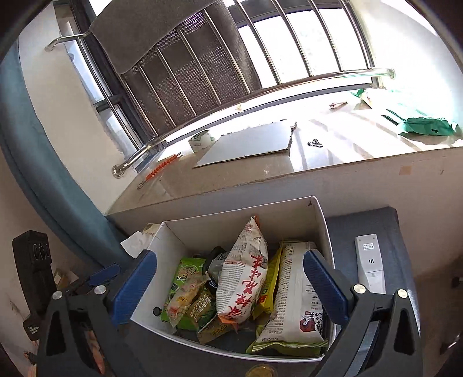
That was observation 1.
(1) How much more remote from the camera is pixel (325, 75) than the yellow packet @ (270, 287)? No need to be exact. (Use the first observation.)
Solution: Something like 0.25 m.
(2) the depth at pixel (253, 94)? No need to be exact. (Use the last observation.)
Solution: 0.59 m or so.
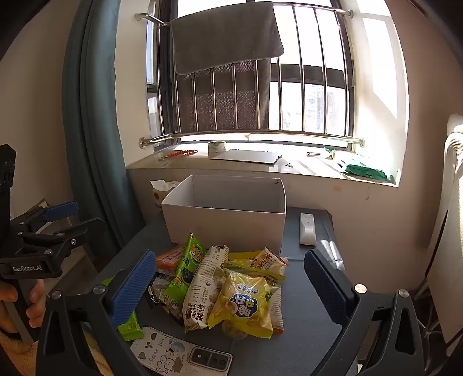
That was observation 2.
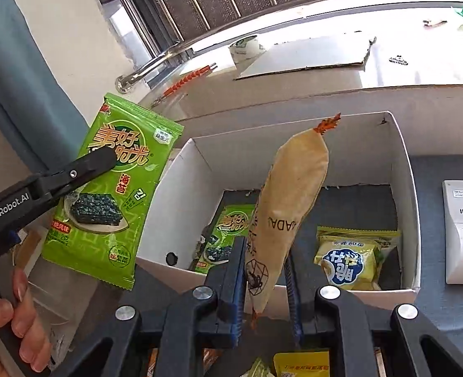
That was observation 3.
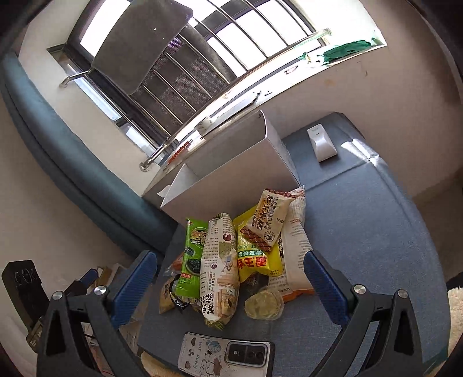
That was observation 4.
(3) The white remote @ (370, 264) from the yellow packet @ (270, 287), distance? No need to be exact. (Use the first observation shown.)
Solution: Around 0.17 m, point to point.
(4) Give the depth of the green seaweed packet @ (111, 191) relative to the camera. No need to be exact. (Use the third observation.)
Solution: Maybe 0.19 m.
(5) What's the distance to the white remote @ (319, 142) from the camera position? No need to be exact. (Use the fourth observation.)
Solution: Its depth is about 0.31 m.
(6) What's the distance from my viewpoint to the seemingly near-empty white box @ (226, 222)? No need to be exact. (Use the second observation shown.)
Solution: Approximately 0.38 m.
